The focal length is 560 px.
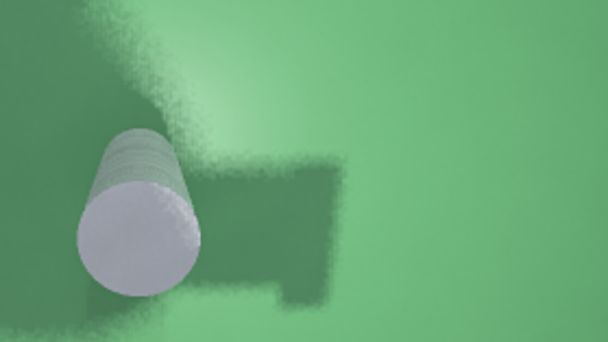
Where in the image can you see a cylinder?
(138, 218)

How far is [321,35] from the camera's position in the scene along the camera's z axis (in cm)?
19.6

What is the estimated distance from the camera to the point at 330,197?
0.210m

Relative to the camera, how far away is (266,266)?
20.9cm

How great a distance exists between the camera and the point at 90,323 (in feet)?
0.640

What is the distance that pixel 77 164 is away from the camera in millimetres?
181

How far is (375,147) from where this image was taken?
0.694 feet

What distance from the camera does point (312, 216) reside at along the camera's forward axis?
21.0cm
